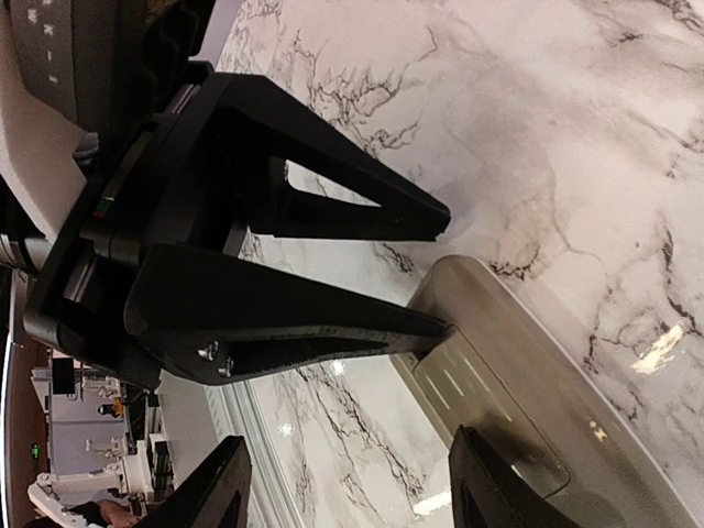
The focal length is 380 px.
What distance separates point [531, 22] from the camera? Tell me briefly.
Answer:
It's 10.4 cm away.
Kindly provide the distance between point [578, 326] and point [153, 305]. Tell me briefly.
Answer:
Best guess: 10.9 cm.
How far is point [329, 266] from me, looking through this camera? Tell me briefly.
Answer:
Its depth is about 19.8 cm.
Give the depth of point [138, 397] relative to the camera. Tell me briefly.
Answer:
Roughly 261.5 cm.
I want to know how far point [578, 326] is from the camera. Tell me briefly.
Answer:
9.3 cm, roughly.
